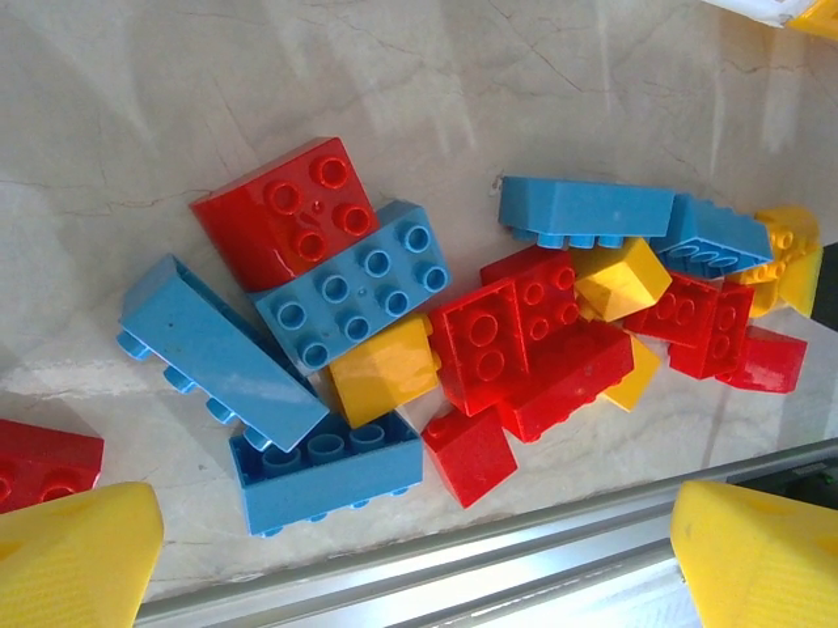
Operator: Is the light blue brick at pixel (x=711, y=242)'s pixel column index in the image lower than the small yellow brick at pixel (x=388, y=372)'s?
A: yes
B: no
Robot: B
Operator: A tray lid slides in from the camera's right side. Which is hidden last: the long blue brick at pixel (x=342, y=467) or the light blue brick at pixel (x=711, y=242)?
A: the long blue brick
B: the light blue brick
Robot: A
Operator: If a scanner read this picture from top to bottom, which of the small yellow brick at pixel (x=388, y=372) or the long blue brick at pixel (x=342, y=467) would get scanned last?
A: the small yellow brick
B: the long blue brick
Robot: B
